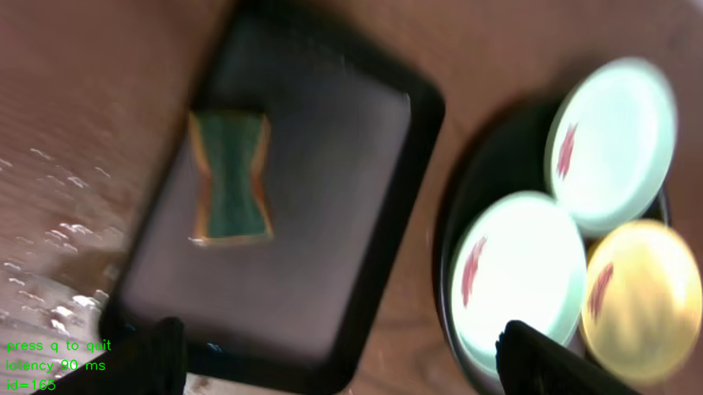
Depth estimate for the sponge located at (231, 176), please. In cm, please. Approx. 26.8 cm
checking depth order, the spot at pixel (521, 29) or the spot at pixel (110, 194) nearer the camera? The spot at pixel (110, 194)
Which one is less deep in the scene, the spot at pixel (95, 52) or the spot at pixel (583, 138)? The spot at pixel (95, 52)
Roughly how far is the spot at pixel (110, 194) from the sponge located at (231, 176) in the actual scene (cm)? Approx. 8.5 cm
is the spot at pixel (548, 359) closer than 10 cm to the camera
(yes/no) Yes
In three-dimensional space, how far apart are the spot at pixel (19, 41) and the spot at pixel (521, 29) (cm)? Approx. 44.1 cm
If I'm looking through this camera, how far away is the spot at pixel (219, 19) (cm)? Approx. 29.3 cm
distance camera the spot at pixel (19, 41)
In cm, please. Approx. 24.3 cm
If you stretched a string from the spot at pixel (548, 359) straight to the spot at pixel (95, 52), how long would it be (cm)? Approx. 31.1 cm
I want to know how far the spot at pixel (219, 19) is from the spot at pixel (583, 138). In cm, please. Approx. 38.7 cm
